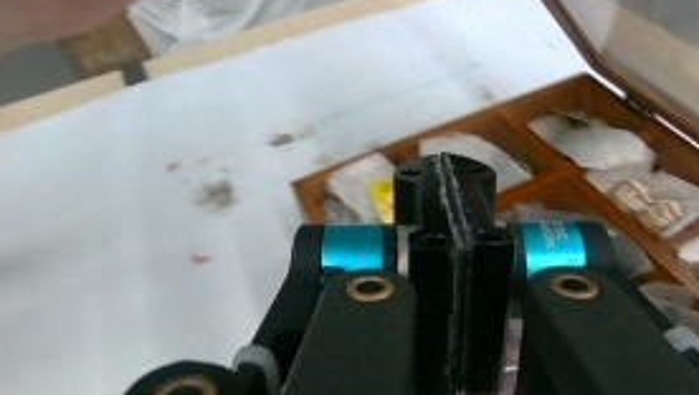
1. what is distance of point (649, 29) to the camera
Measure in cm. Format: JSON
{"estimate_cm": 25.6}
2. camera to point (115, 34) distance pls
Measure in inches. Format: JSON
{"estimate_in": 68.7}
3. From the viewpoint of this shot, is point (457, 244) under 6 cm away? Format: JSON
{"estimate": false}
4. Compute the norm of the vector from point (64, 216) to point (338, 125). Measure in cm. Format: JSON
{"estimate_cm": 19.7}
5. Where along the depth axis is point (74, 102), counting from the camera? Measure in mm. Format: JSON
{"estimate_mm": 503}
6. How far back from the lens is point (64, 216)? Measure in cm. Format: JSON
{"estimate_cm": 38.8}
